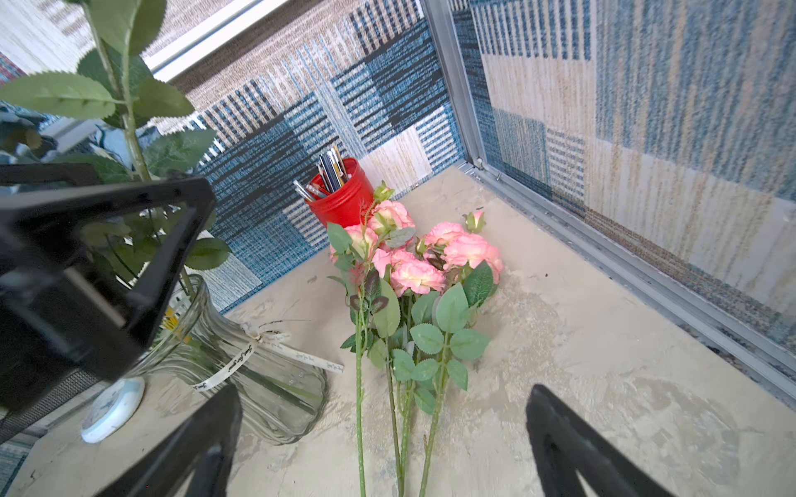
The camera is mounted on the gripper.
How far does the arm still need to advance before the fingertips are even with the flower stem at x=399, y=468 in centimeters?
Answer: 9.3
How far does the arm still need to advance before the fingertips are even with the vase in centimeters?
Answer: 16.3
Determine whether the vase is positioned to the right of the gripper in the frame.
Answer: No.
Which vertical way does the arm shift, in its camera's picture, to aim straight at the flower stem at x=399, y=468?
Answer: down
The flower stem at x=399, y=468, left or right of the fingertips, and how much in centimeters? Positive means left.
Answer: -0.4
